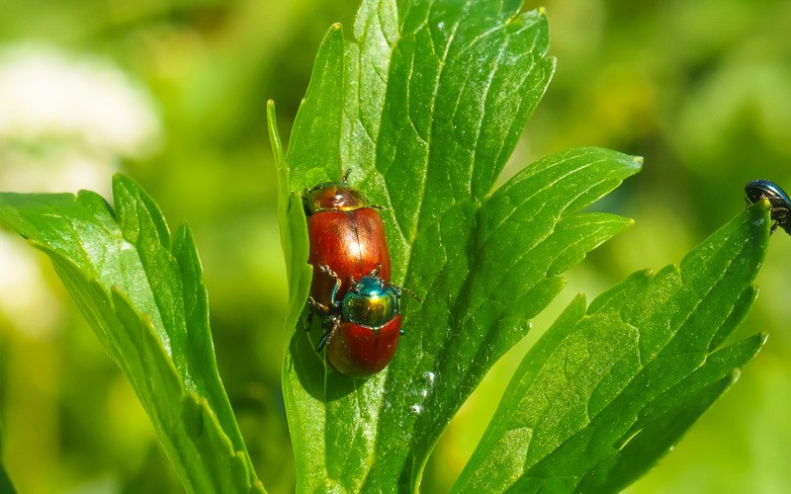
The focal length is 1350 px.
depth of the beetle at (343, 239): 9 centimeters
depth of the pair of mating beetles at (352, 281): 9 centimeters
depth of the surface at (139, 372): 7 centimeters
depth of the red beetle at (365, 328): 8 centimeters
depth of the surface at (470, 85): 8 centimeters
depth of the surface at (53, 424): 11 centimeters
